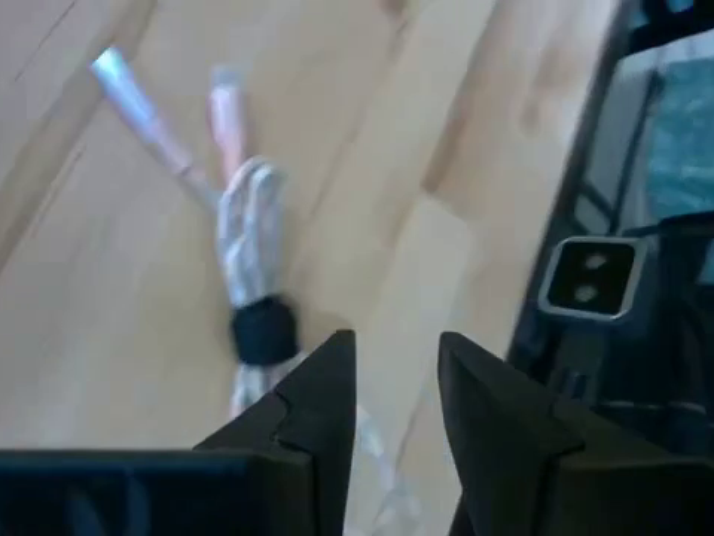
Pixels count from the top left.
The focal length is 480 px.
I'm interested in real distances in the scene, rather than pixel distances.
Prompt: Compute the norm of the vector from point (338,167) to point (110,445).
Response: 12.6cm

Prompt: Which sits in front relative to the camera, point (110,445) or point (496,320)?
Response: Point (110,445)

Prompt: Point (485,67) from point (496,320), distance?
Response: 13.0cm

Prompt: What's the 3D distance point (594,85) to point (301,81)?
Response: 22.0cm

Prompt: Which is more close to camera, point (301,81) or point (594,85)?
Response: Point (301,81)

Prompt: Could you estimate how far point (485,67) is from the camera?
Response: 24.6cm

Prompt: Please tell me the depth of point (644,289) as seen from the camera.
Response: 23.5cm

